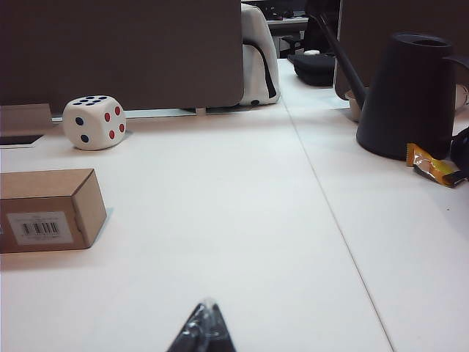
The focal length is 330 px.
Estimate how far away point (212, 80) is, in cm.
70.8
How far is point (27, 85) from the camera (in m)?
0.706
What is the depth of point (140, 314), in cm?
28.4
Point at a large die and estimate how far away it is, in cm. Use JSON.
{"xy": [93, 119], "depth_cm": 57.3}
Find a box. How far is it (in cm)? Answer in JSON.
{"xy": [53, 210], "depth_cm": 34.0}
